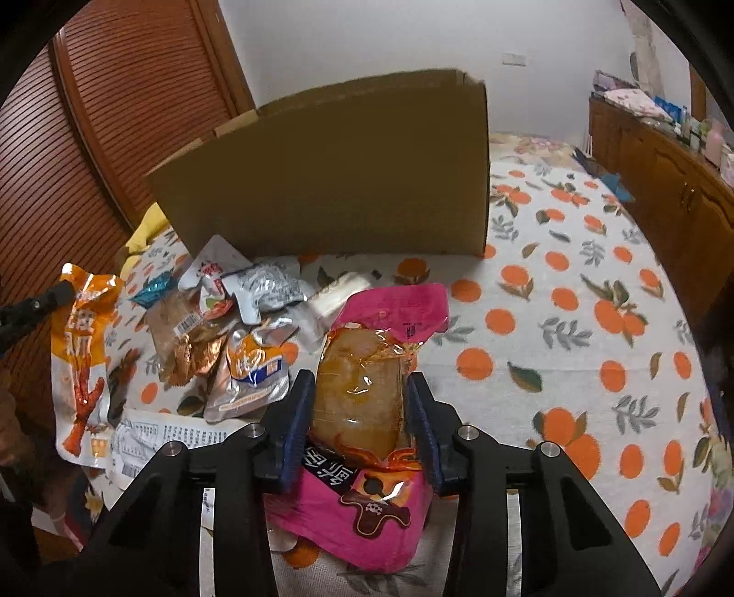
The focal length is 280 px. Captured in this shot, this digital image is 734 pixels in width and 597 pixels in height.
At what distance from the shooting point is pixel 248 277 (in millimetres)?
209

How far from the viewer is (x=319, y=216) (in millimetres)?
203

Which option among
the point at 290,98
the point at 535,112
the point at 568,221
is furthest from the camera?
the point at 535,112

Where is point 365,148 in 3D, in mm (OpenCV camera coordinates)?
(4, -93, 151)

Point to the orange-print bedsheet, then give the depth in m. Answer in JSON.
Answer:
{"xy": [573, 321], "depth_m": 0.139}

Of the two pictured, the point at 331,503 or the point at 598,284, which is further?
the point at 598,284

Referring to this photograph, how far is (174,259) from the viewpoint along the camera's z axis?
0.319 metres

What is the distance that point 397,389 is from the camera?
10.2 centimetres

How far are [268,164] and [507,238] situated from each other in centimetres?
18.9

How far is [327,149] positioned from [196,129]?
3.565 feet

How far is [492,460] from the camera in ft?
0.201

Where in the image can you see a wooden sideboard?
(661,155)

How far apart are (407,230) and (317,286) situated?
7.8 cm

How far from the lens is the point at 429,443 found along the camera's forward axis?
74 mm

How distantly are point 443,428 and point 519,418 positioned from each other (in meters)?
0.067

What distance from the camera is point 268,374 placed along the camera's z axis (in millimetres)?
153

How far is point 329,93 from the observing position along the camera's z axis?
1.017ft

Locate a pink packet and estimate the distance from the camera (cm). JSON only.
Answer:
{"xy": [385, 514], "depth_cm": 7.1}

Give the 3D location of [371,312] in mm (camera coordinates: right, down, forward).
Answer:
(5, 3, 123)

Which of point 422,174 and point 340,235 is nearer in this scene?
point 422,174
